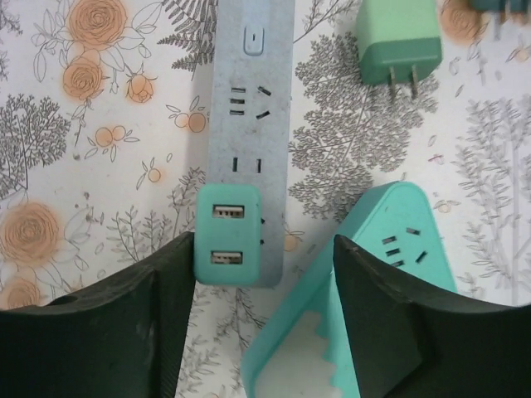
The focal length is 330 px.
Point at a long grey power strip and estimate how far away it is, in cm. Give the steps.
Pixel: (253, 58)
Endpoints: (209, 140), (287, 143)
Size in the image = √((287 − 209)² + (143 − 140)²) = 78 px
Actual size ≈ 4.3 cm
Depth = focal length × actual size ÷ size in the image = 330 × 4.3 ÷ 78 = 18.2 cm
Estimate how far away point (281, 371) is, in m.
0.15
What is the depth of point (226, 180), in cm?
17.5
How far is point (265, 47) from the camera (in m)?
0.18
